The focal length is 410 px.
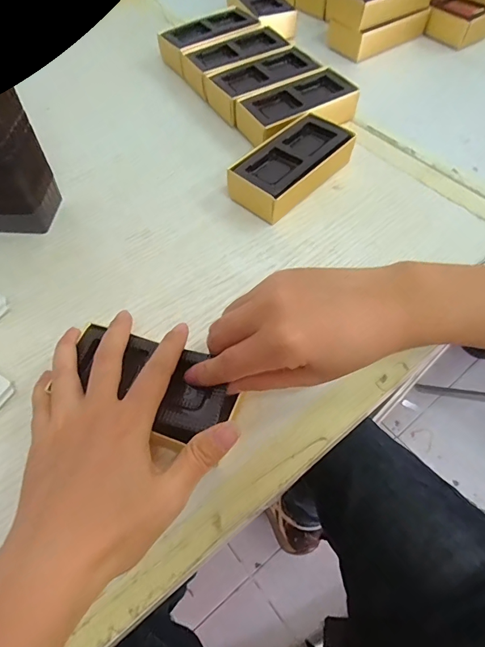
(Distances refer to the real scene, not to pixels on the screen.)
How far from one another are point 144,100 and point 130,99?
0.018 meters

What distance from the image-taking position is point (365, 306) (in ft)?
0.700

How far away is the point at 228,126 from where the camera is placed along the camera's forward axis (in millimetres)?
437

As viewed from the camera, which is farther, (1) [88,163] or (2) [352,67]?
(2) [352,67]

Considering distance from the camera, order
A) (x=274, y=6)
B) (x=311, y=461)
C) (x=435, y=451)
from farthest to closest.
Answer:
(x=435, y=451) > (x=274, y=6) > (x=311, y=461)

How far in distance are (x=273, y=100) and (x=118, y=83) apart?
20.8 cm

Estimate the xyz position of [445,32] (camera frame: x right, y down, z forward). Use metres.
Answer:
(0.251, -0.360, 0.510)

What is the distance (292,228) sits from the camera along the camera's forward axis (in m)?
0.359

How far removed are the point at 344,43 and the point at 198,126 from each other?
0.217 m

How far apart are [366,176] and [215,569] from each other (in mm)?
809

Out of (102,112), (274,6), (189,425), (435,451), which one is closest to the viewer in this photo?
(189,425)

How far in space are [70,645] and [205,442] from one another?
0.123 metres

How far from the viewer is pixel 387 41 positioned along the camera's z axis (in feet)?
1.762

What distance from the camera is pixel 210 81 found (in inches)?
16.98

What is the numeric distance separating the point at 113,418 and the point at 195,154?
30.5 cm

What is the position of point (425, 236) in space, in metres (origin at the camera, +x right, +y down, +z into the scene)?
(0.155, -0.074, 0.352)

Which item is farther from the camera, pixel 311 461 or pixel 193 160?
pixel 193 160

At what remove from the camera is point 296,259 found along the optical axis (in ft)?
1.121

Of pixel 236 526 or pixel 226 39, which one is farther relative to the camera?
pixel 226 39

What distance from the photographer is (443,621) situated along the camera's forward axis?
1.148ft

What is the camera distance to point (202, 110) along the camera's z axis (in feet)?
1.499

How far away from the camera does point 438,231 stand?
354 millimetres

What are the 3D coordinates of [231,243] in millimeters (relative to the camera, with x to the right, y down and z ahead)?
(-9, -70, 356)
